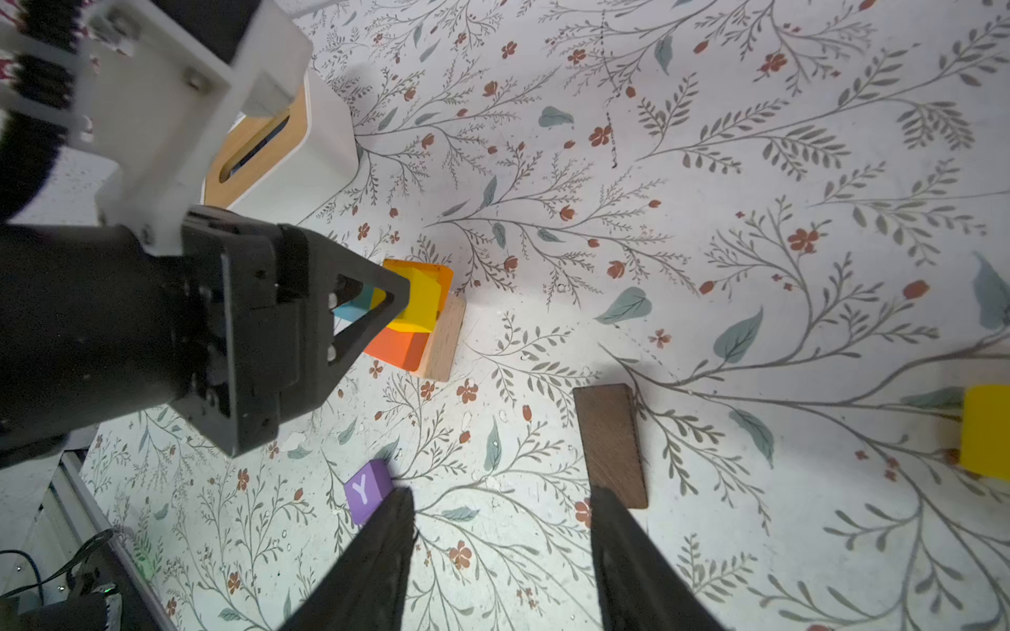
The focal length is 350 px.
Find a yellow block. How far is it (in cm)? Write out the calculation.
Pixel: (415, 321)
Edges: (411, 332), (412, 267)
Apparent span = √((412 − 411)² + (332 − 267)²) = 65 px
Physical span ≈ 3.9 cm
Depth = focal length × physical span ÷ apparent span = 350 × 3.9 ÷ 65 = 21.0 cm
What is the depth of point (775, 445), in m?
0.172
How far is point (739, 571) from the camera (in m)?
0.166
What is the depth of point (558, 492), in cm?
21.0
